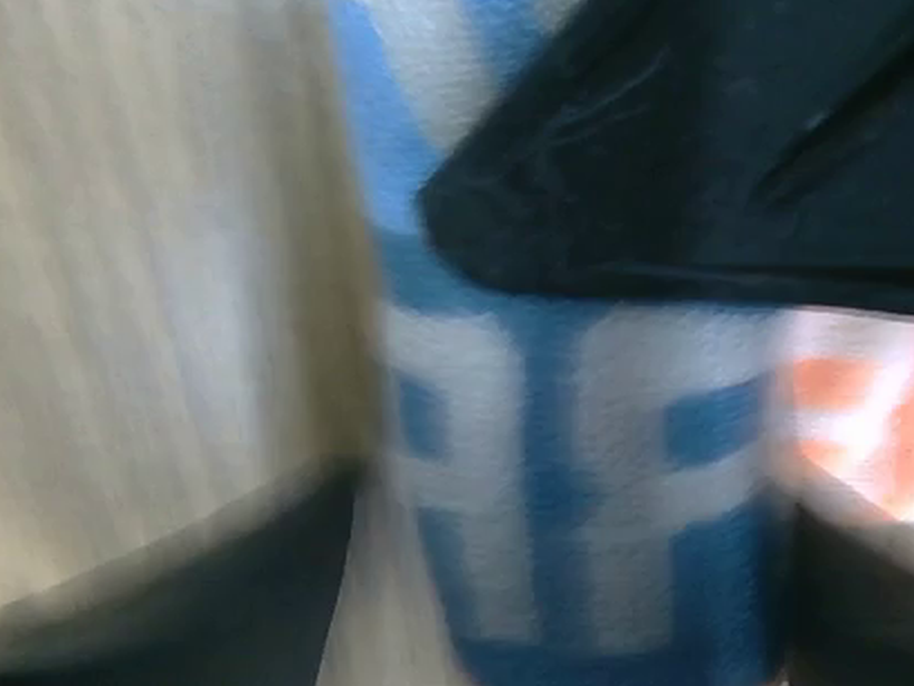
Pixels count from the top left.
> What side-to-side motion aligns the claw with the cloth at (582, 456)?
Right by 0.005 meters
